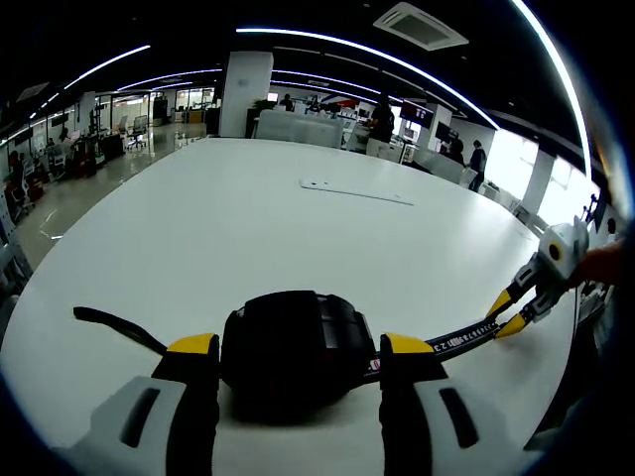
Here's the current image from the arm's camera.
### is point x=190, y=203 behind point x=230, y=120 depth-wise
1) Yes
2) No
2

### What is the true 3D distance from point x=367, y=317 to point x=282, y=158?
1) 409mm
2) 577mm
2

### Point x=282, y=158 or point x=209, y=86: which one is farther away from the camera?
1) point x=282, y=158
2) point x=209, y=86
2

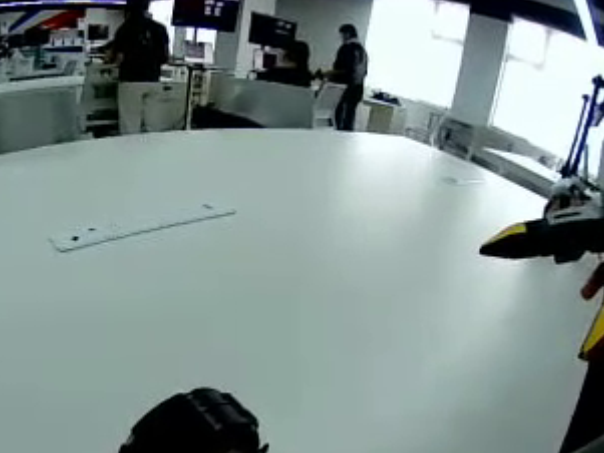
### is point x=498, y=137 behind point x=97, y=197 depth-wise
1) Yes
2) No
1

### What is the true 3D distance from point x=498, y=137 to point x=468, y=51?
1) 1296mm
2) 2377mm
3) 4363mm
1

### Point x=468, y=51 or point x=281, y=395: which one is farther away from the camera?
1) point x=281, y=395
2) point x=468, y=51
2

